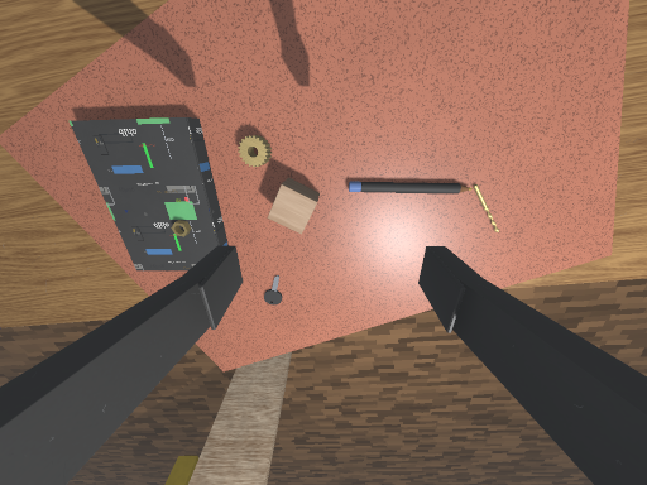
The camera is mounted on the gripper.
I'd like the distance from the camera to the nut at (178, 230). [inches] No need to be exact. Format: JSON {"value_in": 10}
I'd like the distance from the camera to the marker at (407, 187). [inches] No need to be exact. Format: JSON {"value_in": 10}
I'd like the distance from the camera to the spot at pixel (393, 435). [inches] No need to be exact. Format: JSON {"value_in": 80}
I'd like the distance from the camera to the gear at (250, 152). [inches] No need to be exact. Format: JSON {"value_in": 9}
I'd like the distance from the camera to the block at (293, 205). [inches] No need to be exact. Format: JSON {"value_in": 9}
I'd like the distance from the camera to the key at (273, 293). [inches] No need to be exact. Format: JSON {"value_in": 13}
